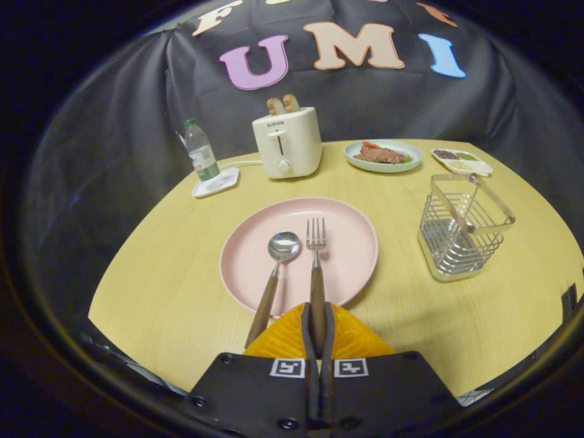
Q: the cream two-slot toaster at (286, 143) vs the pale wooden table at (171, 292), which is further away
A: the cream two-slot toaster
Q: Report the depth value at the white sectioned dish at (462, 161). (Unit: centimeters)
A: 35.9 cm
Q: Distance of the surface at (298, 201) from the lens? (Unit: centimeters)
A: 32.7 cm
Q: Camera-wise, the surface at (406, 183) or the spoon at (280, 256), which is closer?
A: the spoon at (280, 256)
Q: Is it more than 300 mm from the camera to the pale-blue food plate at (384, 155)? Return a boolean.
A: true
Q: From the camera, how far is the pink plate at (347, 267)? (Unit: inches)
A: 8.8 in
